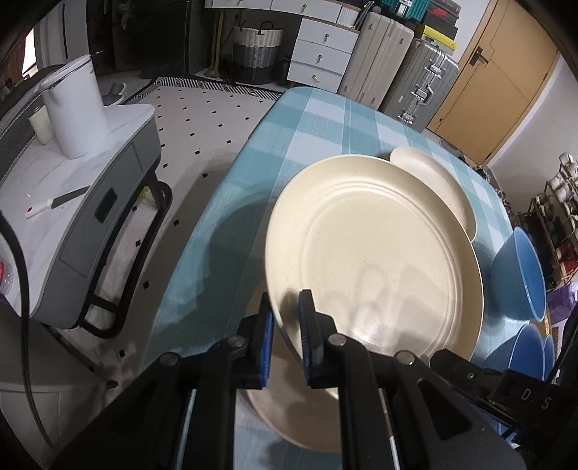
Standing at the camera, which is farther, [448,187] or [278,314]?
[448,187]

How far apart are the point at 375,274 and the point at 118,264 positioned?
75.0cm

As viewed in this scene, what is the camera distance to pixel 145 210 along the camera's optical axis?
68.2cm

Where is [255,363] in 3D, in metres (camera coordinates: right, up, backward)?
(-0.011, -0.044, -0.069)

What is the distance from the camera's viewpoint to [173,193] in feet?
2.414

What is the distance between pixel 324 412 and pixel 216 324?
11.8 cm

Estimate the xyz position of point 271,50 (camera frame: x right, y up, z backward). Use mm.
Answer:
(-100, 1258, -1074)

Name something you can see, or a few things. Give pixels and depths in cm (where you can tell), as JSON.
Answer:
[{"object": "large cream plate", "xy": [376, 253], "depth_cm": 16.7}, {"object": "white side cabinet", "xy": [90, 203]}, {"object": "blue checked table", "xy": [325, 119], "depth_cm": 35.6}, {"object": "woven basket", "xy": [257, 43]}, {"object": "white kettle", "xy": [76, 109]}]

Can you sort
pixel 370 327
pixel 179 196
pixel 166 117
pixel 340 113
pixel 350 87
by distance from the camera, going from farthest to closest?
1. pixel 350 87
2. pixel 166 117
3. pixel 179 196
4. pixel 340 113
5. pixel 370 327

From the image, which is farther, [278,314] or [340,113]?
[340,113]

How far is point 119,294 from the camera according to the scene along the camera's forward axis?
0.532 metres

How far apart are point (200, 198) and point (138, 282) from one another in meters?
0.366

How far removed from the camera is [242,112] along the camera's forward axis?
41.71 inches

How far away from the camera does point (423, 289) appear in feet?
0.522

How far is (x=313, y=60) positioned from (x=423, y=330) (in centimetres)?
149.9

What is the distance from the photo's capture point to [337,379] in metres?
0.065

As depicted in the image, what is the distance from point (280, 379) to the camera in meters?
0.148

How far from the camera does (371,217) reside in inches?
7.01
